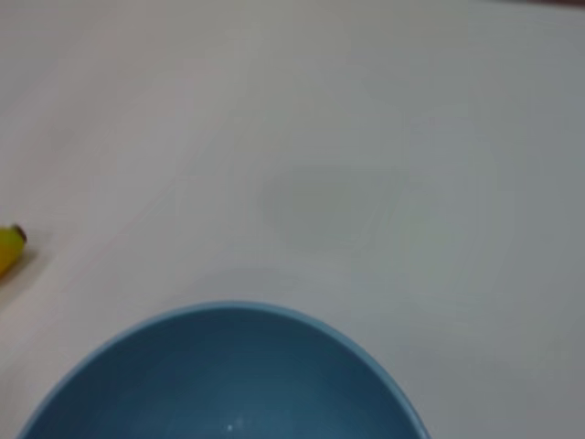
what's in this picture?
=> a blue bowl sits on a pale surface, with the tip of something yellow-green, maybe a toy banana, poking in from the left edge.
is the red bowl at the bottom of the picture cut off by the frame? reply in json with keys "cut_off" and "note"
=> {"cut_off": true, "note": "the bowl is blue, not red"}
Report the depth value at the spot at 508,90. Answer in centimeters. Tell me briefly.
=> The camera is 37.0 centimeters from the spot at 508,90.
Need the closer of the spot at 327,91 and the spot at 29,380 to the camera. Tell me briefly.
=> It's the spot at 29,380.
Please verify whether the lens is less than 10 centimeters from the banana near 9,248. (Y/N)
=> N
